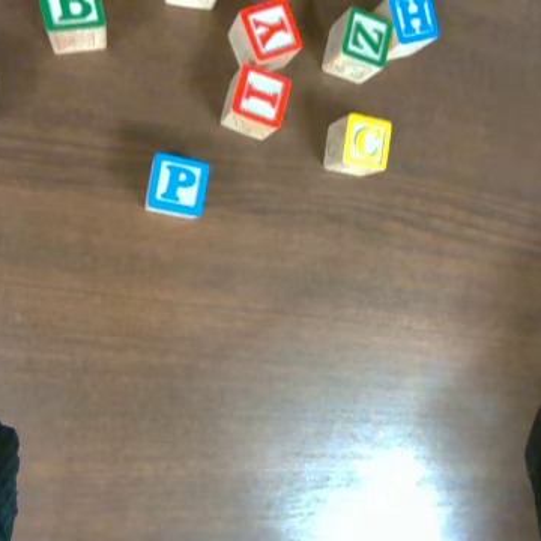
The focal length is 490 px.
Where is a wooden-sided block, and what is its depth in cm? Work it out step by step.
Pixel: (265, 35)
Opposite edges: (233, 47), (296, 27)
Apparent size = √((296 - 233)² + (47 - 27)²) = 66 px
Real size ≈ 3.9 cm
Depth = focal length × real size / apparent size = 490 × 3.9 / 66 = 29.0 cm
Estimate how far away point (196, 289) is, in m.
0.30
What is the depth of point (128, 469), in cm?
29.9
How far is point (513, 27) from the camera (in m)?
0.36
